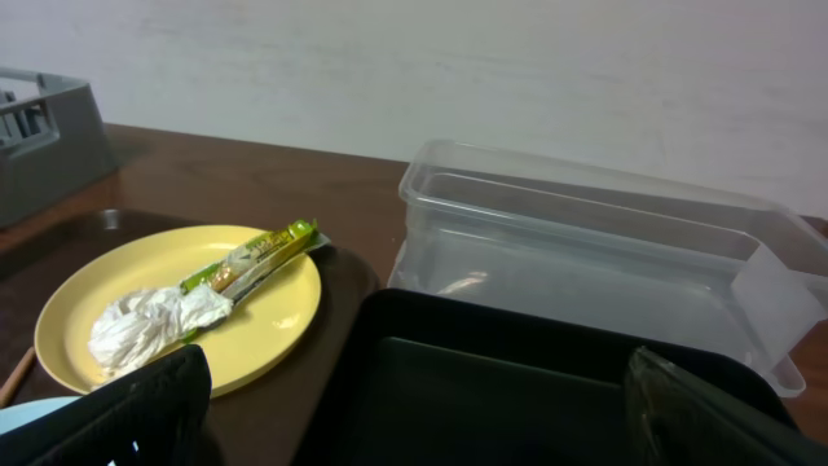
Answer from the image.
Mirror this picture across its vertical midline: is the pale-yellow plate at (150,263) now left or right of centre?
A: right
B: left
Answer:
A
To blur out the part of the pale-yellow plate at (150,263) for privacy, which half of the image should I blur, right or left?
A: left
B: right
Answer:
A
